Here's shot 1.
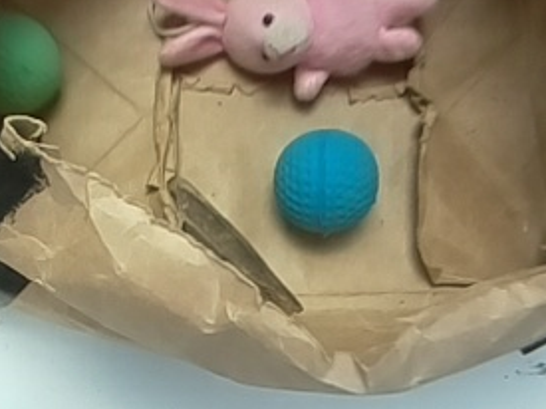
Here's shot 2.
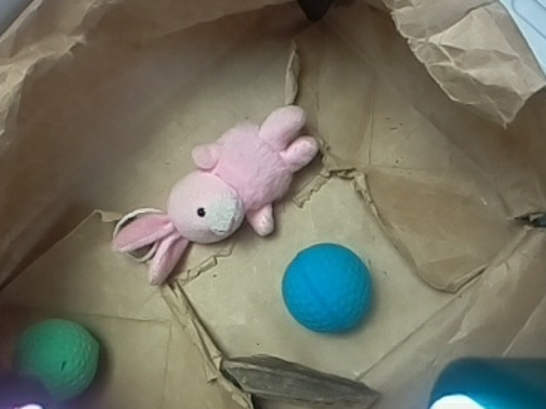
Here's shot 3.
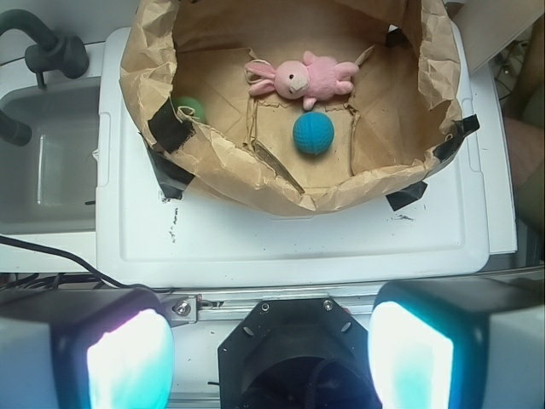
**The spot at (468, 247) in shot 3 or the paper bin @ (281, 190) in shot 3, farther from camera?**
The spot at (468, 247) in shot 3

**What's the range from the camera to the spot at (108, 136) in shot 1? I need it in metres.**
0.27 meters

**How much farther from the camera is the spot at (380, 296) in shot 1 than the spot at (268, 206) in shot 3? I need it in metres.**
0.10 meters

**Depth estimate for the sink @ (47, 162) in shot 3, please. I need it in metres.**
0.34 meters

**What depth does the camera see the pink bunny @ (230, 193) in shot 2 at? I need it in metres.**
0.22 meters

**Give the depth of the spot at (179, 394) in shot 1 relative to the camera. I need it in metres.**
0.26 meters

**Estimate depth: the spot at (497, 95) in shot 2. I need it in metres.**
0.16 meters

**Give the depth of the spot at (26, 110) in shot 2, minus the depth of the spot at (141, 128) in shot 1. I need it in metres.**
-0.08 meters

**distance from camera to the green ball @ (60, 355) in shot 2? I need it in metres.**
0.22 meters

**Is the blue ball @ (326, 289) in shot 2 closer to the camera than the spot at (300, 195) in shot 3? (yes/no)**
No

